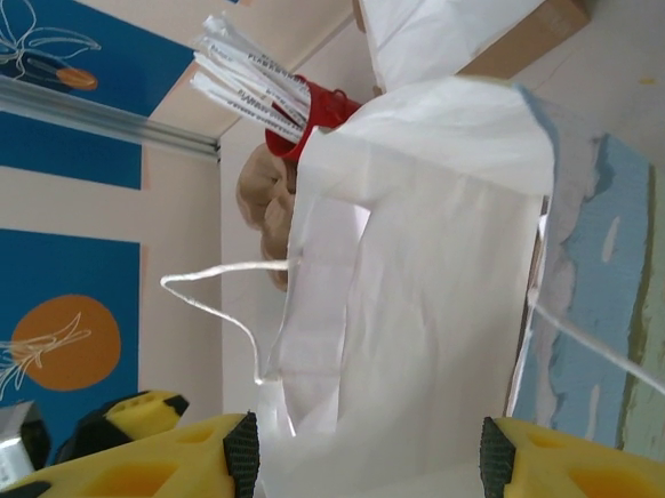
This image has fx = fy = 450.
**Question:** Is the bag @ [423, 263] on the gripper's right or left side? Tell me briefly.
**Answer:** That's right.

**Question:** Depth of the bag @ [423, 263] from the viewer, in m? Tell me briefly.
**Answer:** Approximately 0.287 metres.

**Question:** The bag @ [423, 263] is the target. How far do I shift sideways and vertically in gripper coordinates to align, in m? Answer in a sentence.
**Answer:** It's 0.035 metres to the right and 0.050 metres down in the gripper's frame.

